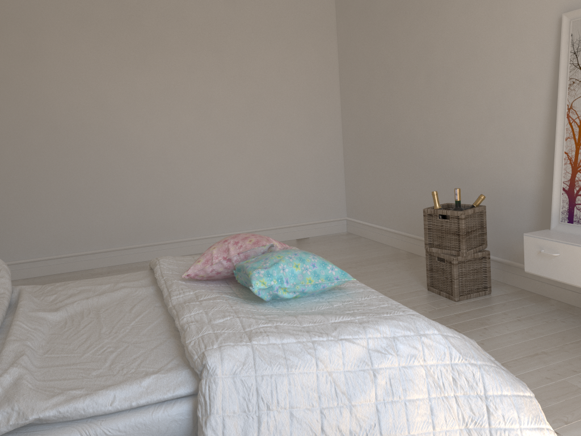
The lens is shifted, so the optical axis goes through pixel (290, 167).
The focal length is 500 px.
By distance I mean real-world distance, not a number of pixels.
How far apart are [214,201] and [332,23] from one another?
2.15 m

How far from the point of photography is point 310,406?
120 centimetres

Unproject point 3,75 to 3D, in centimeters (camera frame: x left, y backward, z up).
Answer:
(230, -402, 74)

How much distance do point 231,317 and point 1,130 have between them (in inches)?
137

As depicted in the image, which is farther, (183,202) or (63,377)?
(183,202)

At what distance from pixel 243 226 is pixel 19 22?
258 centimetres

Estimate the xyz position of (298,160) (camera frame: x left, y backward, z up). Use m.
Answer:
(-0.08, -5.01, 0.07)

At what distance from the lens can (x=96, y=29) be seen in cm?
427

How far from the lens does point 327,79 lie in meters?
5.10

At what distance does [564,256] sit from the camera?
245 centimetres

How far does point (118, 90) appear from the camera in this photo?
4355 mm

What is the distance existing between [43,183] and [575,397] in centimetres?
393

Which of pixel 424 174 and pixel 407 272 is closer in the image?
pixel 407 272

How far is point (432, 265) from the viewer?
3.17m

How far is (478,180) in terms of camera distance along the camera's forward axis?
3426mm

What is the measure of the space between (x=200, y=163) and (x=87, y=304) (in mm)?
2902

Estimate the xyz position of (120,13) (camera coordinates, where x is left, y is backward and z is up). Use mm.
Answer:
(1472, -4336, 1335)

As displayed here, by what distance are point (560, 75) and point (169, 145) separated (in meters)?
3.15

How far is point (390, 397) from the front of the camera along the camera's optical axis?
1.29 meters

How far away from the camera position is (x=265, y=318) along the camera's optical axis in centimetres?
141

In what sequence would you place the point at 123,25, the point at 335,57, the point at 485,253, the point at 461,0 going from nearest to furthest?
1. the point at 485,253
2. the point at 461,0
3. the point at 123,25
4. the point at 335,57

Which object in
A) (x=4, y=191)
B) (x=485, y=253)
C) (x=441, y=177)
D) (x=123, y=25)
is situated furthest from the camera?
(x=123, y=25)

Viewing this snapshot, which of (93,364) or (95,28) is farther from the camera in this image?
(95,28)
